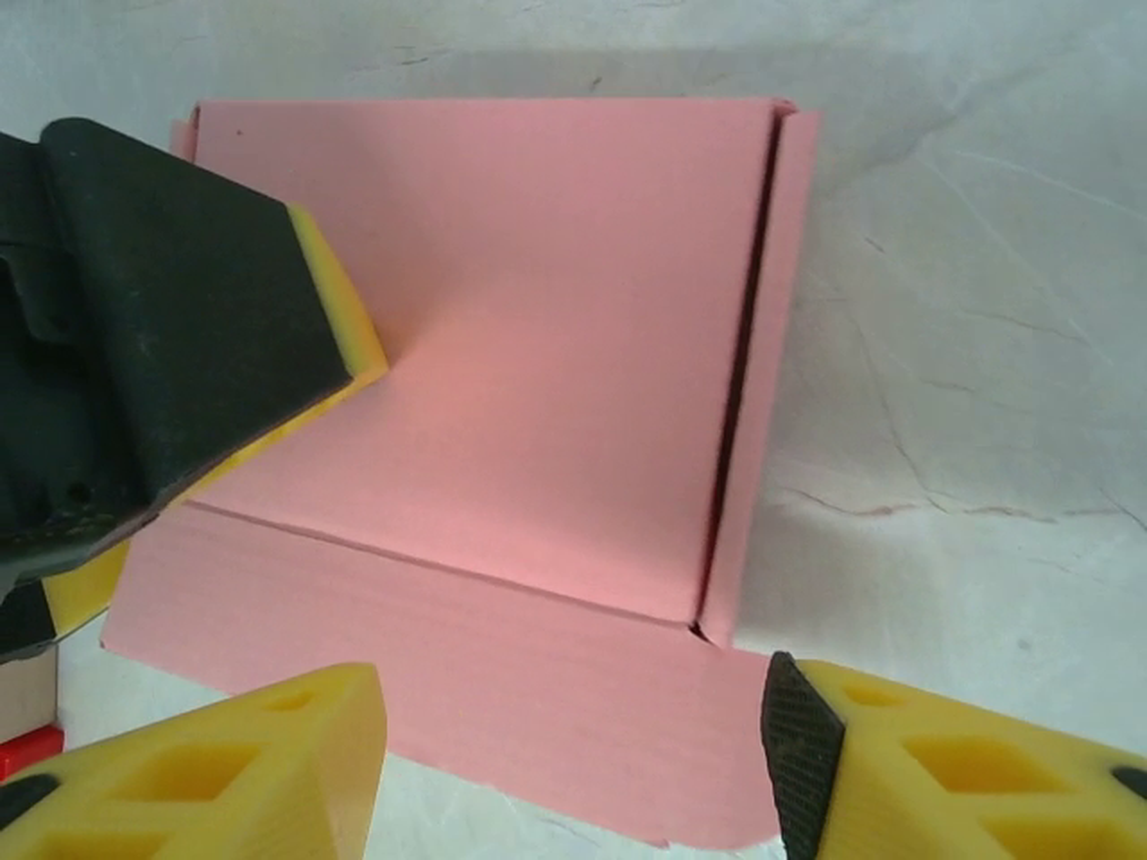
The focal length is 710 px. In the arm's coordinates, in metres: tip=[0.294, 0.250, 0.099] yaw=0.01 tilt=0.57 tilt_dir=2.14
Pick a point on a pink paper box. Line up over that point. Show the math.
Pink paper box: at (536, 361)
Where the gripper would land: (653, 616)
Offset right in the picture ≈ -0.023 m
Offset up in the picture ≈ 0.051 m
Picture right, in the arm's axes = (cos(yaw), sin(yaw)) = (cos(0.01), sin(0.01)) = (1.000, 0.010)
Picture up, in the arm's axes = (-sin(yaw), cos(yaw)) = (-0.010, 1.000)
Move = offset right * picture right + offset up * picture up = -0.023 * (1.000, 0.010) + 0.051 * (-0.010, 1.000) = (-0.024, 0.051) m
New position = tip + move = (0.294, 0.250) + (-0.024, 0.051) = (0.270, 0.301) m
Distance to move = sqrt((-0.024)^2 + 0.051^2) = 0.056 m
Lined up before the move (within 0.02 m)? 0.056 >= 0.02, so no
